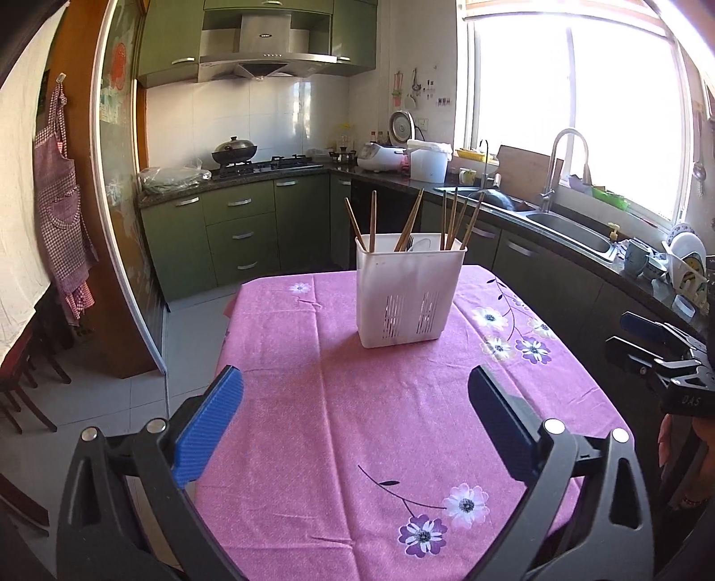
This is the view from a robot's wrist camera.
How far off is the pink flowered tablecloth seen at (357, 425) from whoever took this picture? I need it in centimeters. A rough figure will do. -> 29 cm
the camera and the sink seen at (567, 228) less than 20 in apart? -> no
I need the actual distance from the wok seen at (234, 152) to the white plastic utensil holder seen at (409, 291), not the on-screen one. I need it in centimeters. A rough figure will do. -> 166 cm
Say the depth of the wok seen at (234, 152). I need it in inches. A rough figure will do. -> 58 in
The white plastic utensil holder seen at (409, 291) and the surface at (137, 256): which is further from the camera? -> the surface at (137, 256)
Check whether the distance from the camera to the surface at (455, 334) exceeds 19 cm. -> yes
